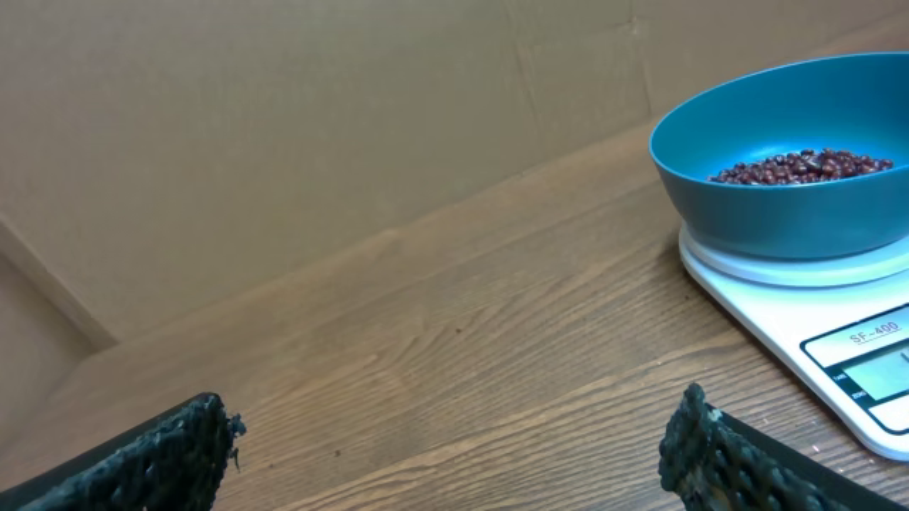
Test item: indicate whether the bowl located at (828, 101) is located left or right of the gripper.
Going by the photo, right.
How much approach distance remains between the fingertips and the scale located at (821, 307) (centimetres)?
The scale located at (821, 307) is 14.5 centimetres ahead.
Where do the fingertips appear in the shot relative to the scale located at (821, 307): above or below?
In the shot, the fingertips are below the scale located at (821, 307).
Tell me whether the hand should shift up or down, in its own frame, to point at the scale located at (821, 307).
The gripper should go down.
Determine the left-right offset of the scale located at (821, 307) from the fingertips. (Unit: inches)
For the scale located at (821, 307): 8.0 inches right.
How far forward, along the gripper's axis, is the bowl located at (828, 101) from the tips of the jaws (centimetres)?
26.2 centimetres in the pointing direction.
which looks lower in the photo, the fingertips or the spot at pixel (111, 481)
In the photo, the spot at pixel (111, 481) appears lower than the fingertips.
